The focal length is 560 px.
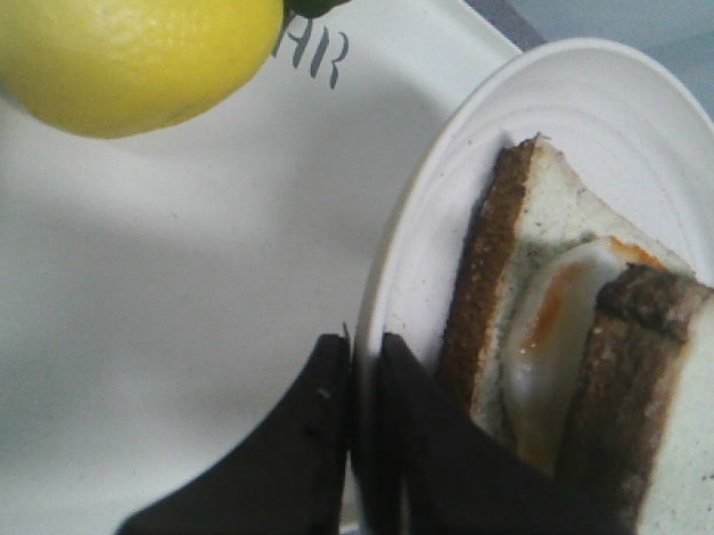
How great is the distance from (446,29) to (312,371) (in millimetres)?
284

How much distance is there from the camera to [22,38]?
5.26 inches

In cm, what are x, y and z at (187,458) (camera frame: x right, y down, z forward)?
(-5.8, 6.5, 19.5)

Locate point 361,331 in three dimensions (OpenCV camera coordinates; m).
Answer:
(0.001, 0.013, 0.115)

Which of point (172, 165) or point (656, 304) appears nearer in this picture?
point (656, 304)

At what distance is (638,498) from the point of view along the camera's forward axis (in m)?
0.12

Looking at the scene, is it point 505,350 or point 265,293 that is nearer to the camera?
point 505,350

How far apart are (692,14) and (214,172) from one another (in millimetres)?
402

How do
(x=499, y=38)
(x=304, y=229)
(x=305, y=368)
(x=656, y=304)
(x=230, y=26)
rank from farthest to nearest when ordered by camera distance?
(x=499, y=38) > (x=304, y=229) > (x=230, y=26) > (x=656, y=304) > (x=305, y=368)

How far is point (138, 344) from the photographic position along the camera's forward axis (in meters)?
0.18

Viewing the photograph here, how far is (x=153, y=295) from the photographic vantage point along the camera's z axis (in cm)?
19.0

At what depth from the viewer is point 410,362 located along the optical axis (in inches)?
4.21

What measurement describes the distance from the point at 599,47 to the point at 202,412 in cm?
17.1

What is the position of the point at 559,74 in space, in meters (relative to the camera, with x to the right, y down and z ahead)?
(0.057, -0.054, 0.155)

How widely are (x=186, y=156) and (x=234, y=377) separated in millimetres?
83

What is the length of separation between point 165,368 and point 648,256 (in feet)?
0.51

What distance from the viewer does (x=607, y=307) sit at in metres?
0.14

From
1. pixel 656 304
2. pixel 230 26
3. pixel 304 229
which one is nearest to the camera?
pixel 656 304

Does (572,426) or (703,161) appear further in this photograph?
(703,161)

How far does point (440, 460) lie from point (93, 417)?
0.14m

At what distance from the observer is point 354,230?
0.26 m

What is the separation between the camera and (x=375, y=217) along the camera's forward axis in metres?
0.27

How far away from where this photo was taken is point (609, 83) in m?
0.17
